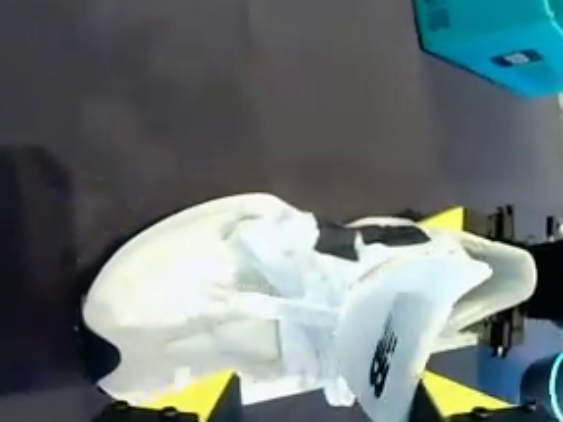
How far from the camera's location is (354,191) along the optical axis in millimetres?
314

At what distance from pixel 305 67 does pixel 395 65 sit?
117mm

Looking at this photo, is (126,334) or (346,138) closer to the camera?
(126,334)

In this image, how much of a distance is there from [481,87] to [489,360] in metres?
0.367

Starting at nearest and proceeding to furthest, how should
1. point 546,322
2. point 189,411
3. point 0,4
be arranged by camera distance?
1. point 189,411
2. point 0,4
3. point 546,322

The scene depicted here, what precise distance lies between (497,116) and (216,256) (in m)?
0.486

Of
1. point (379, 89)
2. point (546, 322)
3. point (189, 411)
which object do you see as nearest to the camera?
point (189, 411)

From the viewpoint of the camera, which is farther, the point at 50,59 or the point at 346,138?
the point at 346,138

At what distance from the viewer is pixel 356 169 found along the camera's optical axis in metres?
0.316

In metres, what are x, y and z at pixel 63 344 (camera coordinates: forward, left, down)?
(0.179, 0.110, 0.065)

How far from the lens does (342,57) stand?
310 mm

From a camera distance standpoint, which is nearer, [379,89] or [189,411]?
[189,411]

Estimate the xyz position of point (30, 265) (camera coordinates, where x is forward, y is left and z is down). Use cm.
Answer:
(17.2, 12.1, 2.5)

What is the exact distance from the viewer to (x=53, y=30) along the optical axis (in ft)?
0.576

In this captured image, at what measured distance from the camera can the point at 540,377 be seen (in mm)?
404

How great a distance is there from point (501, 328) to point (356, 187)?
17.2cm

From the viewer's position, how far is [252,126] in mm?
255

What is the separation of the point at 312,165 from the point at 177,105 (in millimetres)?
107

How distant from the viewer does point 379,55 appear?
34.0 cm

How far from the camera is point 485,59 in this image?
0.411 m

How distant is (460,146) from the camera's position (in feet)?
1.408

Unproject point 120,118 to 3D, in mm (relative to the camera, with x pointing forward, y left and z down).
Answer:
(202, 85, -48)

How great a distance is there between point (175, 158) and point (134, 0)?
95 mm
